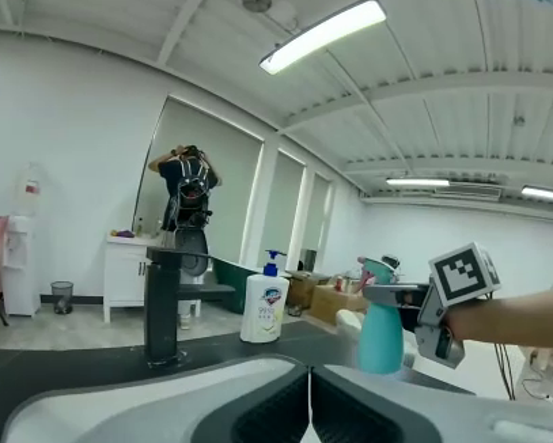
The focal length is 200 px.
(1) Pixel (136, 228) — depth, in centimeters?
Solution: ~227.6 centimeters.
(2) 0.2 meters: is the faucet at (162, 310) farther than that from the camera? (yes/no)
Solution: Yes.
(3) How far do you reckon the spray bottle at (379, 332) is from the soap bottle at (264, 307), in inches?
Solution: ~9.0 inches.
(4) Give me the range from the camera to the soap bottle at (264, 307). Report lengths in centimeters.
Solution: ~39.0 centimeters.
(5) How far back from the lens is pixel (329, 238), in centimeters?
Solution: ~436.3 centimeters.
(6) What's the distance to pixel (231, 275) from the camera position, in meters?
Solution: ~2.473 meters.
